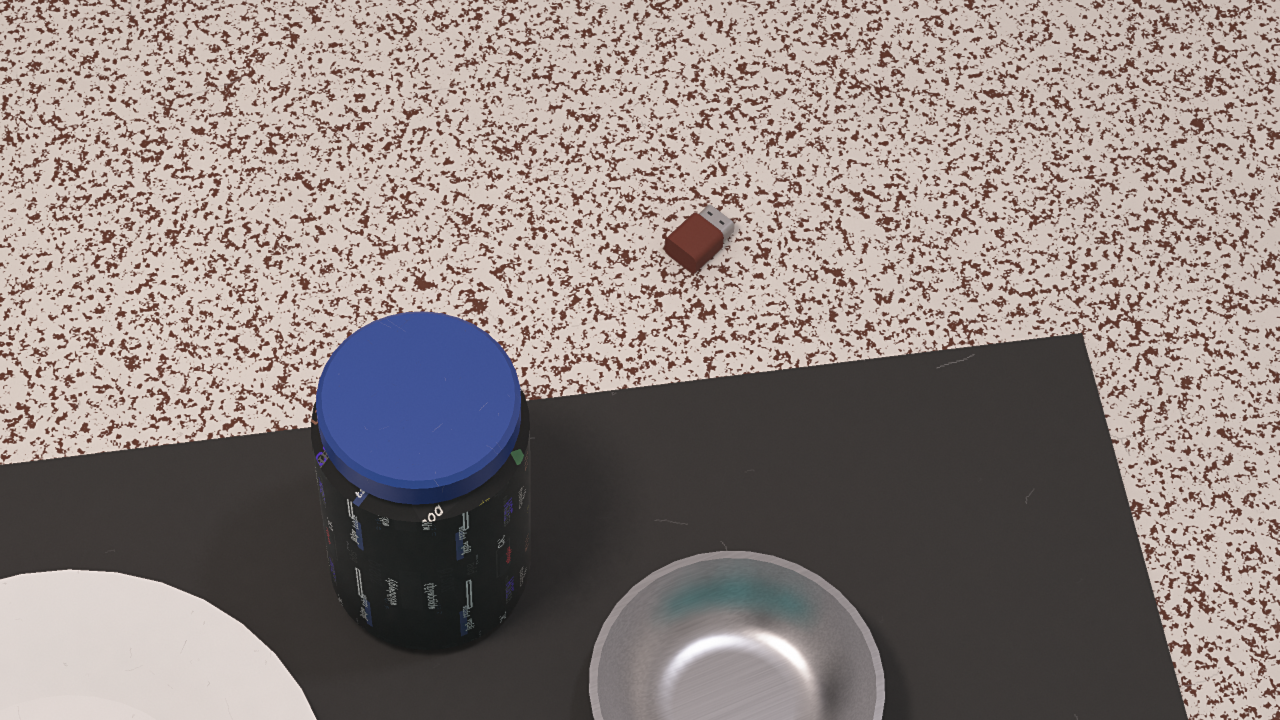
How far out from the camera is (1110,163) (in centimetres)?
118.5

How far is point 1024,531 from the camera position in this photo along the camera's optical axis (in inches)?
43.16

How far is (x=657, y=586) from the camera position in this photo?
3.458 feet

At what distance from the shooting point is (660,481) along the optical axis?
110.3cm

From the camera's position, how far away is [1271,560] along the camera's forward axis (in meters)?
1.094

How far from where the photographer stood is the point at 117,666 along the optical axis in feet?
3.436

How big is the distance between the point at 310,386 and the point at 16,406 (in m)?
0.113

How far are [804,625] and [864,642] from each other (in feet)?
0.090

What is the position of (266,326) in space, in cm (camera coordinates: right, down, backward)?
(-14.7, -1.3, -113.4)

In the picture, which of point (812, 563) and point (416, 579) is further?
point (812, 563)

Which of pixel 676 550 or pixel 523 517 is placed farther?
pixel 676 550

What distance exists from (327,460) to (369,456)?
0.080 ft

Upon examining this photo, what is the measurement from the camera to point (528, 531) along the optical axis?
1043 mm

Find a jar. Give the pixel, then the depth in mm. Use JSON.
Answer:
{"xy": [424, 479], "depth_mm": 956}

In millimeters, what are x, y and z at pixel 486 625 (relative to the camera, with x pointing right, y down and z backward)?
(-56, 97, -1056)

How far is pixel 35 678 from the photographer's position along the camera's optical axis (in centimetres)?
104.6

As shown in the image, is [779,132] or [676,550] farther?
[779,132]

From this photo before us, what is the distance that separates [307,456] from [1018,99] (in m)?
0.334
